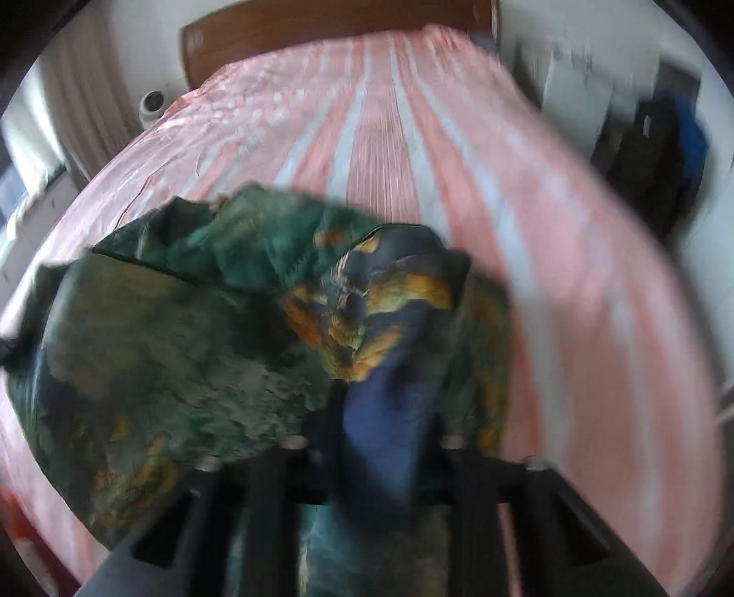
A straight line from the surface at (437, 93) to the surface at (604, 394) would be 80.2cm long.
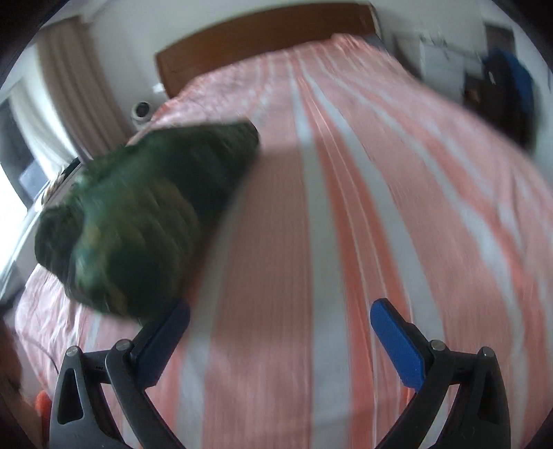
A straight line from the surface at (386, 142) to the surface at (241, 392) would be 37.2cm long.
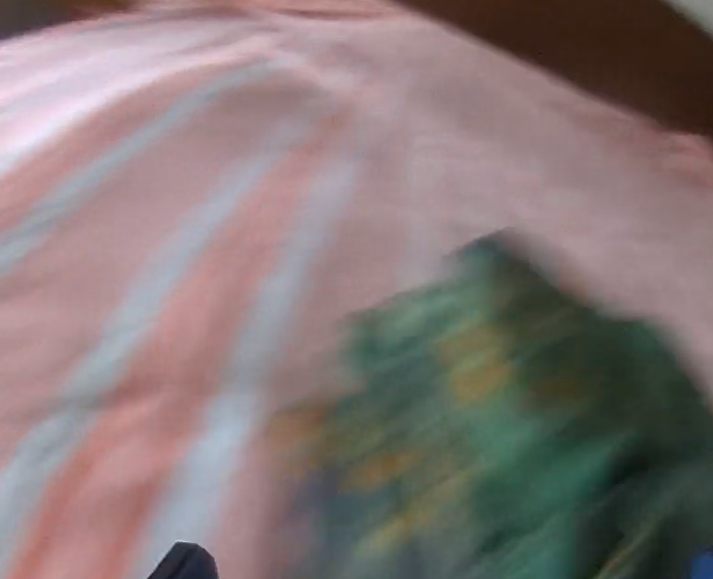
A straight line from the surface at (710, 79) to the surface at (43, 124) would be 194.9cm long.
